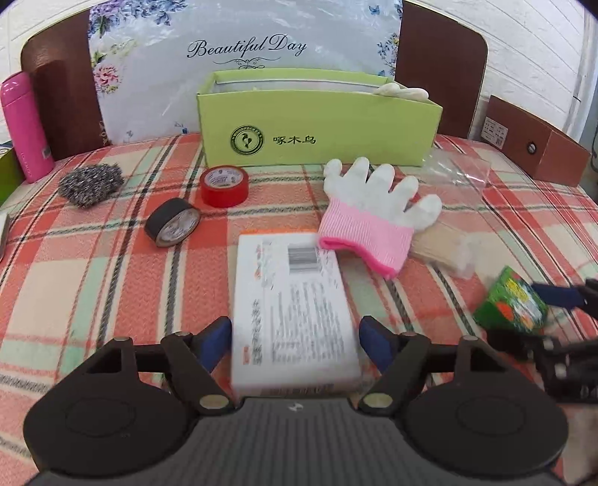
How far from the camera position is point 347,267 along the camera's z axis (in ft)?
0.668

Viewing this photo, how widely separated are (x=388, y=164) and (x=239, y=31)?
0.283 metres

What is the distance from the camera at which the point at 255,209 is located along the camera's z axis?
0.246 m

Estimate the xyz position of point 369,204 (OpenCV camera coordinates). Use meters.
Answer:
(0.066, -0.043, 0.239)

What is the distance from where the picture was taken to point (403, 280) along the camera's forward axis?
0.197 metres

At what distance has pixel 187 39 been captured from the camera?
0.938 feet

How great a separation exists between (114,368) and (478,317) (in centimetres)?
22.3

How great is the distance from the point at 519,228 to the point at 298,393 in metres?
0.334

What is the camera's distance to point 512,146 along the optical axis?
40.2 centimetres

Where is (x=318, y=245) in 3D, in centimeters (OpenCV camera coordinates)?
(1.6, -0.5, 18.7)

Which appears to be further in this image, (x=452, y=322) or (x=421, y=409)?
(x=452, y=322)

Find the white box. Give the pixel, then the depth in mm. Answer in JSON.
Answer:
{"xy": [292, 310], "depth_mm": 140}

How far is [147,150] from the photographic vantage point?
33.1 centimetres

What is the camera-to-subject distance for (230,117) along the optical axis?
9.82 inches

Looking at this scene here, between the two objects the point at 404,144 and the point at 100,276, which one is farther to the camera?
the point at 404,144

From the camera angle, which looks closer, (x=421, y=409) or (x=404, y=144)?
(x=421, y=409)

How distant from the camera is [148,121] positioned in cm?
36.3

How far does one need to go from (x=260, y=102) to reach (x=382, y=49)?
0.265 meters
